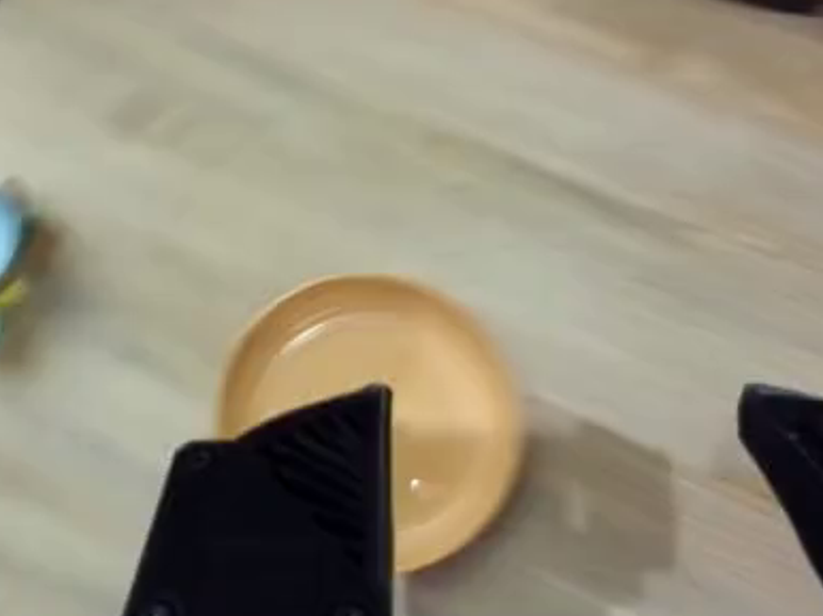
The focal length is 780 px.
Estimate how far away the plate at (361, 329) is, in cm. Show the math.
Actual size ≈ 18.3 cm
Edges: (265, 313), (505, 497)
Size in pixels = √((505 − 265)² + (497 − 313)²) = 302 px
Depth = focal length × actual size / size in pixels = 780 × 18.3 / 302 = 47.3 cm
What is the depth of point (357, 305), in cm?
48.9
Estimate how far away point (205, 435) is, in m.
0.484
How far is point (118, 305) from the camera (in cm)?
50.7
